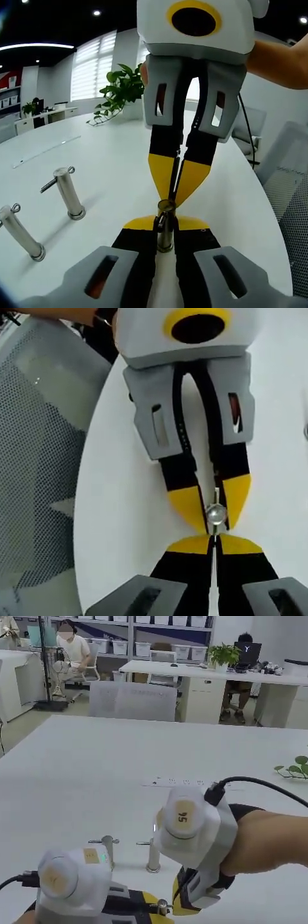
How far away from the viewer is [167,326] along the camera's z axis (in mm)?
54

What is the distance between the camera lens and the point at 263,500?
0.15m

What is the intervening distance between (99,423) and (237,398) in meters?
0.18

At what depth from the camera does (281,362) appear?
0.593 ft

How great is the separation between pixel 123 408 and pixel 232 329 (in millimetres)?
178

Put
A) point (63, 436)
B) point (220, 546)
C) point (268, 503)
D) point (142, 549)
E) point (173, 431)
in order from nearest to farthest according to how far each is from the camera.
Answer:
point (220, 546) → point (173, 431) → point (268, 503) → point (142, 549) → point (63, 436)

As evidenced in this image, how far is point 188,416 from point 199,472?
6.4 centimetres

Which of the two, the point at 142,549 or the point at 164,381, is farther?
the point at 142,549

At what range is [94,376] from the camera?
24.7 cm

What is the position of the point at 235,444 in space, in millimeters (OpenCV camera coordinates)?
(52, -11, 108)

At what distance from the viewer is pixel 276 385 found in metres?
0.17

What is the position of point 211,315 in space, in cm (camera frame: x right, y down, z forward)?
(1.6, -5.3, 4.8)

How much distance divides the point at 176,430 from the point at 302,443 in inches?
5.94

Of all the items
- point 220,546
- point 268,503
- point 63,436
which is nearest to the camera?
point 220,546

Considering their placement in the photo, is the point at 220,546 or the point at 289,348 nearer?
the point at 220,546

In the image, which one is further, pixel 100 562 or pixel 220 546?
pixel 100 562

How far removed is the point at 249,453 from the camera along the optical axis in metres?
0.16

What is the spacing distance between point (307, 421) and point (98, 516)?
0.877ft

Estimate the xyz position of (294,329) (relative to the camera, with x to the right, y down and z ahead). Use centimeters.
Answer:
(23.4, -25.1, 19.1)

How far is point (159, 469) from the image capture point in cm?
18.6

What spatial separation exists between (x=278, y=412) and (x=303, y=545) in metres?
0.15

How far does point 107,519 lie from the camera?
0.19 metres

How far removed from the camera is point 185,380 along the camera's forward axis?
209 millimetres
